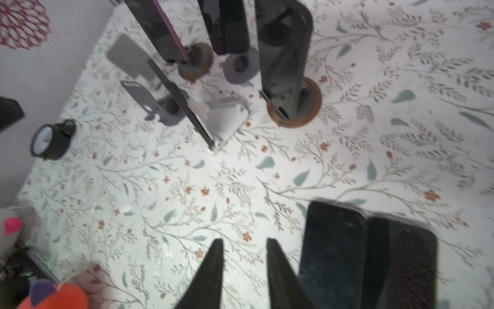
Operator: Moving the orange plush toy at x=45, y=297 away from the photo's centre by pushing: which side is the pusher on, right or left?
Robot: right
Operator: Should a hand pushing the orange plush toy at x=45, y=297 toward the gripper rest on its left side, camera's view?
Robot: yes
